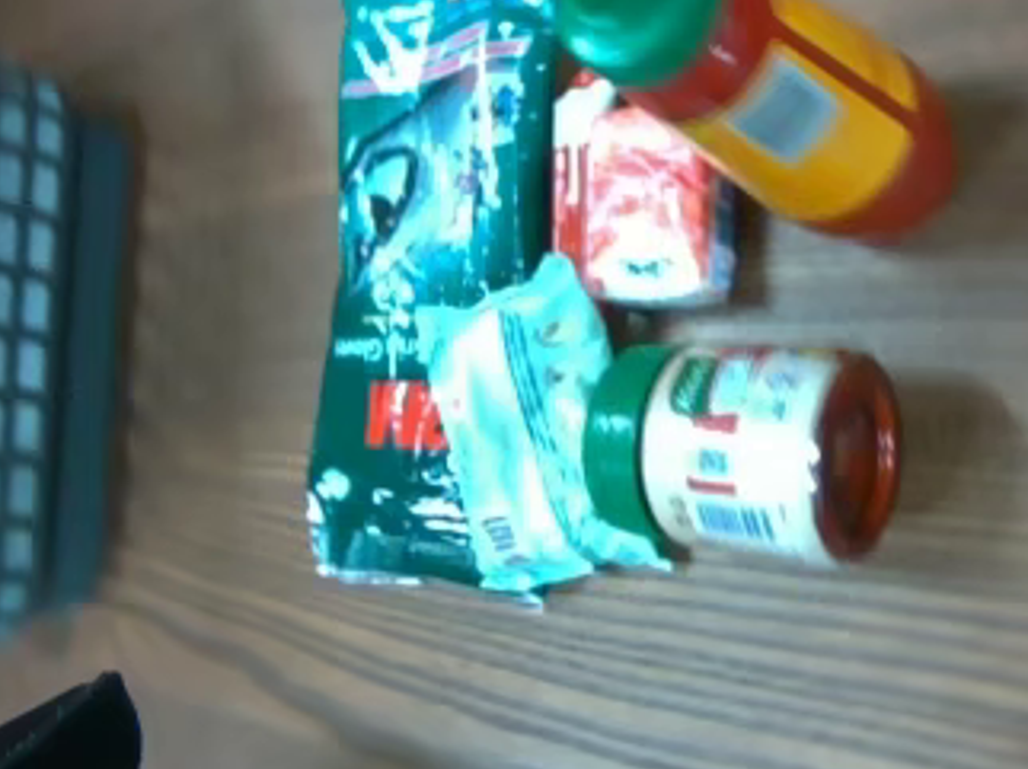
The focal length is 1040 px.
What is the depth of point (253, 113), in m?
0.588
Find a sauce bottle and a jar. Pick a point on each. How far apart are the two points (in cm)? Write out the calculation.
Sauce bottle: pixel (796, 100), depth: about 26.0 cm
Jar: pixel (742, 438), depth: about 29.8 cm
Offset across the image: about 8.8 cm
Depth offset = 29.8 - 26.0 = 3.8 cm
Straight-line distance = sqrt(offset across the image^2 + depth offset^2) = sqrt(8.8^2 + 3.8^2) = 9.6 cm
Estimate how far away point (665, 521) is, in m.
0.325
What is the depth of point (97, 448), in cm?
63.1
